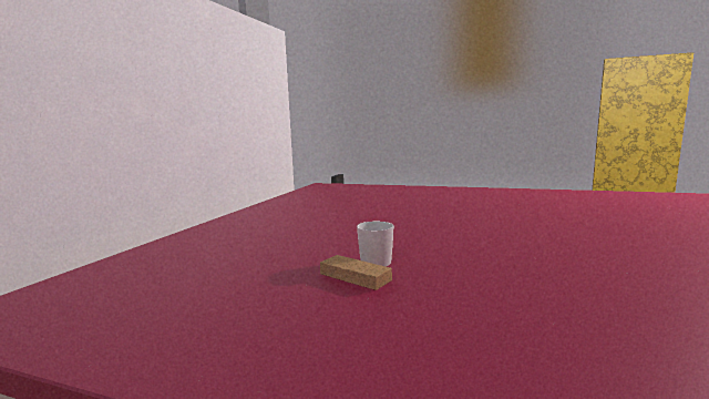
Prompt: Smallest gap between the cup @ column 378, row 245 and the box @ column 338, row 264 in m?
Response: about 0.021 meters

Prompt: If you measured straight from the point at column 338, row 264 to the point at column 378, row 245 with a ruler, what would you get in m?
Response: about 0.064 meters

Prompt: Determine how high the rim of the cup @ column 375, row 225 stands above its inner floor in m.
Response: about 0.049 meters

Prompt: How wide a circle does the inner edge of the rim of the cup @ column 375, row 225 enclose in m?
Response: about 0.051 meters

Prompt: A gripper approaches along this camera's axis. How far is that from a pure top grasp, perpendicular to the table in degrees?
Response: about 79°

